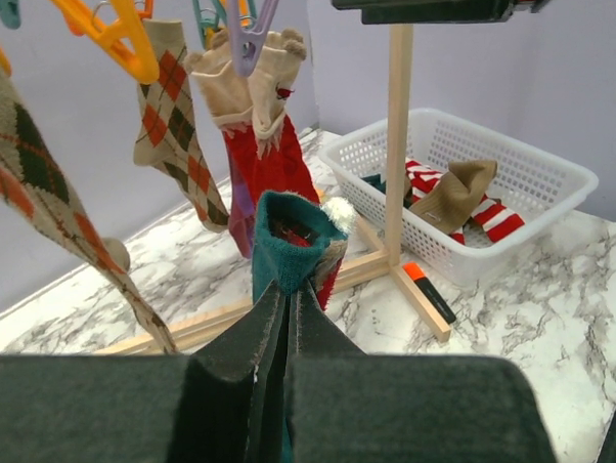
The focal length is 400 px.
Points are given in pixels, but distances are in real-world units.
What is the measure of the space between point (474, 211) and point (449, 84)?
0.27m

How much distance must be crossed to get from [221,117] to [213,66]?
45 mm

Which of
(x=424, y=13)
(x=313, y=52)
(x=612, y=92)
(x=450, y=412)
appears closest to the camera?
(x=450, y=412)

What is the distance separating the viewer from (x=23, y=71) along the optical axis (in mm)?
520

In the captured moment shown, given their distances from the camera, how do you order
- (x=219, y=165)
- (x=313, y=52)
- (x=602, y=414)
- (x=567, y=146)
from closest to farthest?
(x=602, y=414)
(x=567, y=146)
(x=219, y=165)
(x=313, y=52)

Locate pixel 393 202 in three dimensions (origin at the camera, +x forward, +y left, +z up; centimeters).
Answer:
(50.3, -10.7, 3.6)

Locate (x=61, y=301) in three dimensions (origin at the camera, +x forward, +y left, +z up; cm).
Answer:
(61.8, 38.2, -10.9)

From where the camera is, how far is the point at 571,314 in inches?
19.76

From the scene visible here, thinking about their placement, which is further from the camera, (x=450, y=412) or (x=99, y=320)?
(x=99, y=320)

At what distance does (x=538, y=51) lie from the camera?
609mm

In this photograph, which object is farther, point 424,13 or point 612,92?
point 612,92

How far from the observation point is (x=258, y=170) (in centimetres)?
34.7

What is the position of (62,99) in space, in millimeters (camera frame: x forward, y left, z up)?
(568, 348, 187)

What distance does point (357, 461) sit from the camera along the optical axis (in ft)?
0.09

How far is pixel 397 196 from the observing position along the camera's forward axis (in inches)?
19.52

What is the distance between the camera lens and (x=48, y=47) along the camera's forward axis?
531 millimetres

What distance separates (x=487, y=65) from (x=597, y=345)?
46.4cm

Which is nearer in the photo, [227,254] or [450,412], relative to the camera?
[450,412]

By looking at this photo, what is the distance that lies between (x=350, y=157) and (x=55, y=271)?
0.53m

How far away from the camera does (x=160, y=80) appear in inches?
17.63

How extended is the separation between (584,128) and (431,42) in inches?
11.49

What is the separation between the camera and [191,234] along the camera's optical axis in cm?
71.4

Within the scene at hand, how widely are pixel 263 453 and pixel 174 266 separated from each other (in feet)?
2.04
